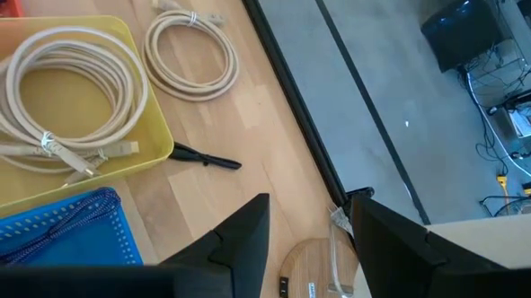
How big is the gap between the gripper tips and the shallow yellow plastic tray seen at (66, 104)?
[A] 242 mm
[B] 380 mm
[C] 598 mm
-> B
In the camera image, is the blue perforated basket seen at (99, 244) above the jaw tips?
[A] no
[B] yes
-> A
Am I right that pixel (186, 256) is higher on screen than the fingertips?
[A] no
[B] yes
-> A
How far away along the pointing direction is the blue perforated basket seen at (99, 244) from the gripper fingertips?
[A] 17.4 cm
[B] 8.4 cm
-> A
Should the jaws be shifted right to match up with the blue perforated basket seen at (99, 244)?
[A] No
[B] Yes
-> A
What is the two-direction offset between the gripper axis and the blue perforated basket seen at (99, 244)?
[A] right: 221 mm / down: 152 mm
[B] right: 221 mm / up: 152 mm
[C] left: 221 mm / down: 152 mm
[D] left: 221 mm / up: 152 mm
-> C
